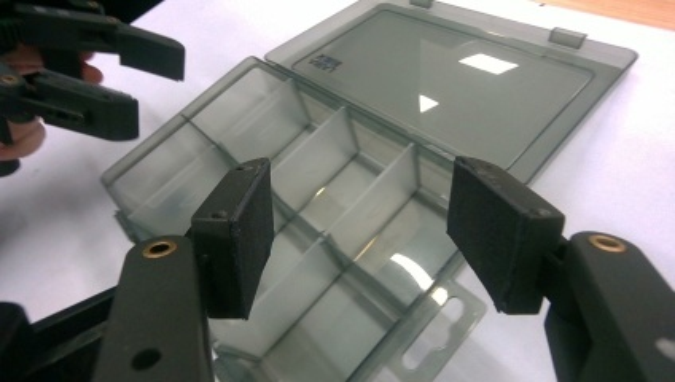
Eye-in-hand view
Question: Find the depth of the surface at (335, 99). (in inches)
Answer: 7.9in

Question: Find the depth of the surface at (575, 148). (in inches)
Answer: 7.5in

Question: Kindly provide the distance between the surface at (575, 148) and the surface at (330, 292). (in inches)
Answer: 6.1in

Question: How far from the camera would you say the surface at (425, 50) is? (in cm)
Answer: 26.5cm

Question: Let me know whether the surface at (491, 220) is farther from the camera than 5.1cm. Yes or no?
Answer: Yes

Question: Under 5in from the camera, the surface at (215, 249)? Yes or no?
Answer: Yes

